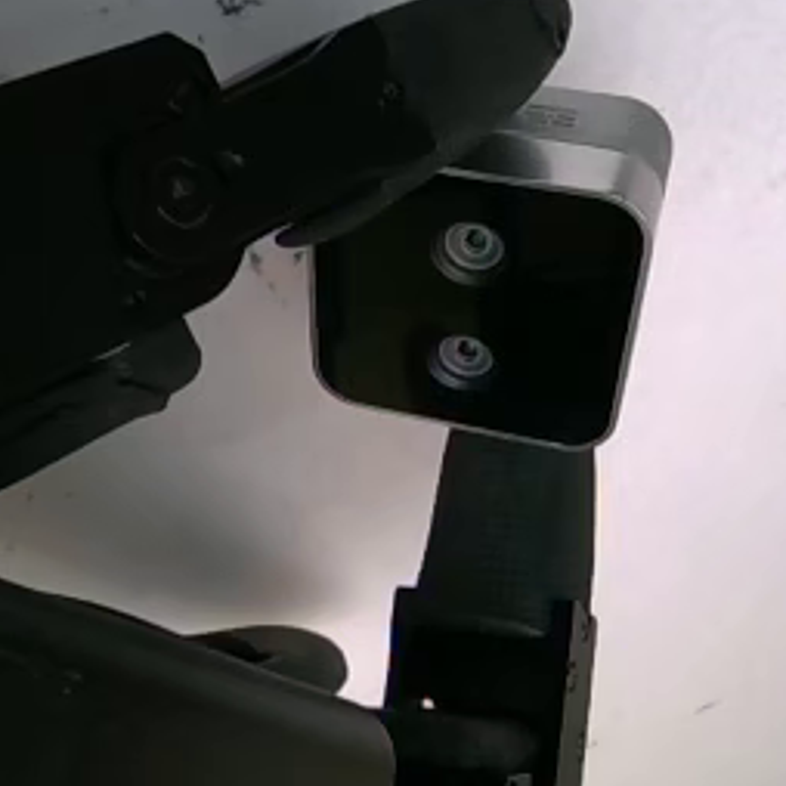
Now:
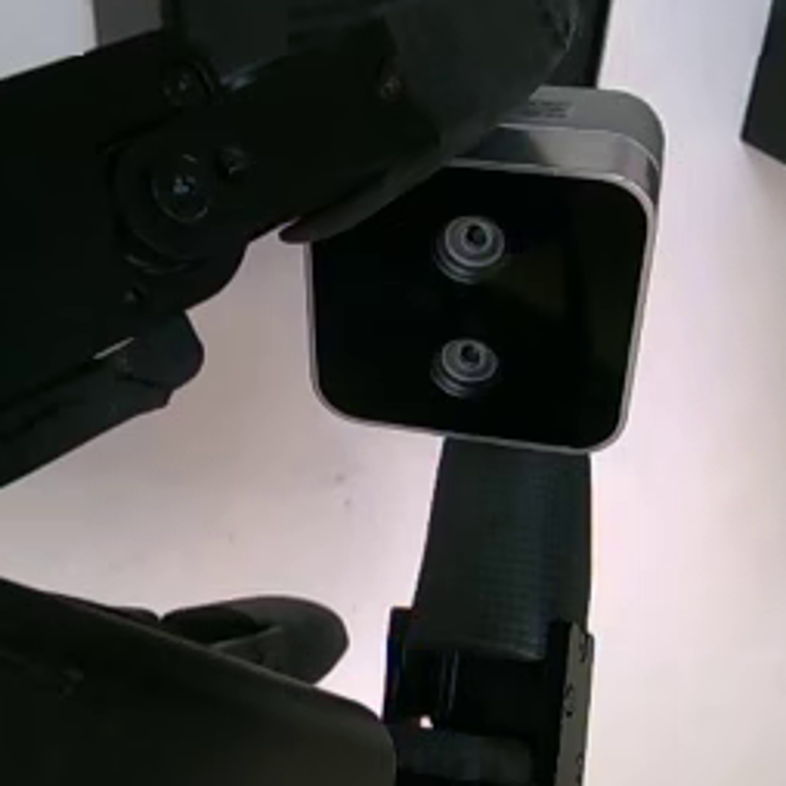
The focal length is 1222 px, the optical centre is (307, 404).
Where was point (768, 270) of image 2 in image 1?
out of view
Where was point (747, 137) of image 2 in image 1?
out of view
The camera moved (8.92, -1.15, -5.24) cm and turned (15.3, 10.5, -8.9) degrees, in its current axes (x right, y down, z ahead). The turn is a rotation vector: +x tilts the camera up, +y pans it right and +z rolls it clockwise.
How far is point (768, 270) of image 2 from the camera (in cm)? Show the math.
Match in image 1: out of view, so can't triangulate
Depth by eye ≈ 33.8 cm
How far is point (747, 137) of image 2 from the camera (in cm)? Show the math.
Match in image 1: out of view, so can't triangulate
Depth by eye ≈ 30.6 cm
